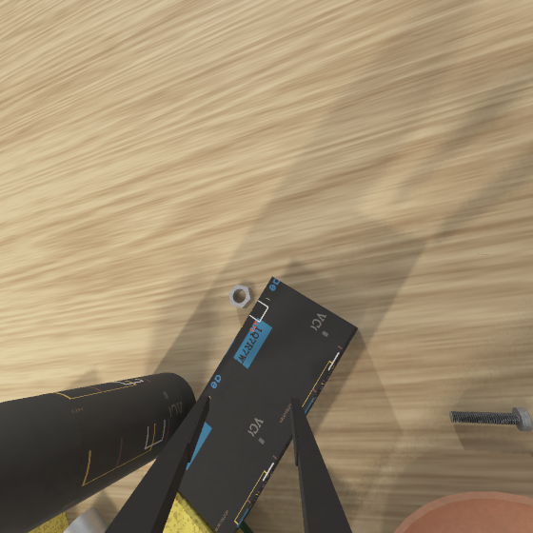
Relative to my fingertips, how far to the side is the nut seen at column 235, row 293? 17 mm to the left
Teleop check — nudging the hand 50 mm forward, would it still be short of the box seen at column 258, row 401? No
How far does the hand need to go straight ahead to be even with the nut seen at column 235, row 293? About 83 mm
